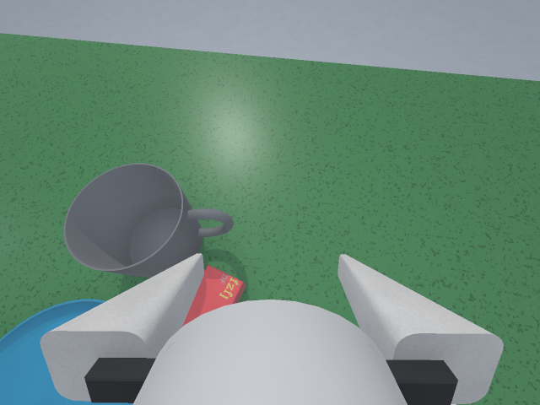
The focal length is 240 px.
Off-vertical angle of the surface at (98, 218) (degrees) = 4
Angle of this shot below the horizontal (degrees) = 65
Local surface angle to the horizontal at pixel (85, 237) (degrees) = 86
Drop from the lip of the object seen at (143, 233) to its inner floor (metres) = 0.086
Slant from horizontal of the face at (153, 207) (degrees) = 84
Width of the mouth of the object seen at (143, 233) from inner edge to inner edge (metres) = 0.097
